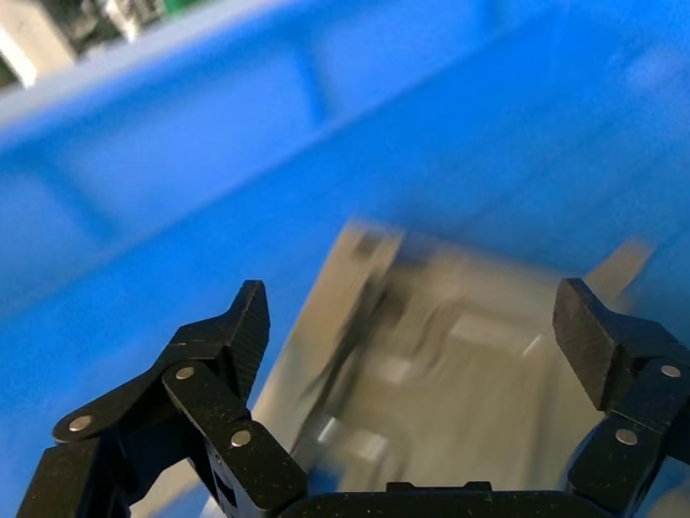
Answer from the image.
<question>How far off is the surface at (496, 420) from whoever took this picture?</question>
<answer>about 7.1 inches</answer>
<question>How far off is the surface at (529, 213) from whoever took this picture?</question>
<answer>about 9.5 inches</answer>
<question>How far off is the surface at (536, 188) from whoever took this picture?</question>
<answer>about 9.8 inches</answer>
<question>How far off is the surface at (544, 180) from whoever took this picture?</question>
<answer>about 9.9 inches</answer>
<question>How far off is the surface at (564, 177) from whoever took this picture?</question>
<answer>about 9.9 inches</answer>
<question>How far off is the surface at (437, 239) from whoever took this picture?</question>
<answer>about 9.5 inches</answer>
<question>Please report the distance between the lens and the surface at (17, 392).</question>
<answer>about 9.1 inches</answer>
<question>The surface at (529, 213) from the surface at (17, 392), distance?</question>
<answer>about 10.6 inches</answer>
